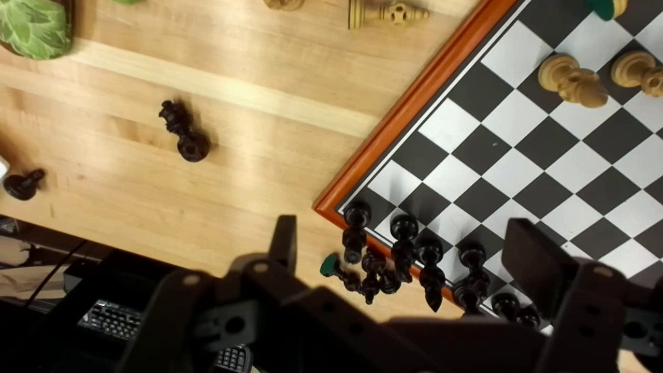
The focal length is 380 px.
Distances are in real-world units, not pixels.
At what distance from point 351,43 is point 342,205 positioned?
0.542 feet

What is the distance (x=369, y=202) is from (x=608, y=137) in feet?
0.733

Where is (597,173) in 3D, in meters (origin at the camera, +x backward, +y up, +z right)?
(-0.350, 0.012, 0.244)

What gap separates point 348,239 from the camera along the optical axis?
0.364 meters

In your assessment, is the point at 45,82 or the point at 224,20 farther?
the point at 45,82

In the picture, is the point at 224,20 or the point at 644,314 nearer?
the point at 644,314

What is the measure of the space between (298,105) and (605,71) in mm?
269

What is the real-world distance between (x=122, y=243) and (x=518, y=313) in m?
0.516

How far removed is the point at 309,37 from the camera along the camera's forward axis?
13.91 inches

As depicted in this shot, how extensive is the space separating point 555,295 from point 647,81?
23.3 cm

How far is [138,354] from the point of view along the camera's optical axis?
79mm

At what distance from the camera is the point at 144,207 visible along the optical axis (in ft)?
1.608

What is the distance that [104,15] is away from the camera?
37.7cm

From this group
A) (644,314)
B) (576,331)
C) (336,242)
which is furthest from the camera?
(336,242)

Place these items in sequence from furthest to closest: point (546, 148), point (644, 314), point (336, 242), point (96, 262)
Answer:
1. point (96, 262)
2. point (336, 242)
3. point (546, 148)
4. point (644, 314)

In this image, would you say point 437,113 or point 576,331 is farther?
point 437,113

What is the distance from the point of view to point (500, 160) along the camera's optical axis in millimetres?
360

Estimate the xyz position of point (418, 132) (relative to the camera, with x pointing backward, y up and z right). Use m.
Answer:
(-0.361, 0.052, 0.082)

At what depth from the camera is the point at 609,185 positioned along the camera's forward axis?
0.354 meters

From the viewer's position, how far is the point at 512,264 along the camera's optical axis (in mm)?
154

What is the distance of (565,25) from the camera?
0.300 meters

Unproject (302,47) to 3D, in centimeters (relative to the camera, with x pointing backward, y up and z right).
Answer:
(-35.9, 13.2, -2.9)

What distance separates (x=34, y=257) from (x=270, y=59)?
2178 mm
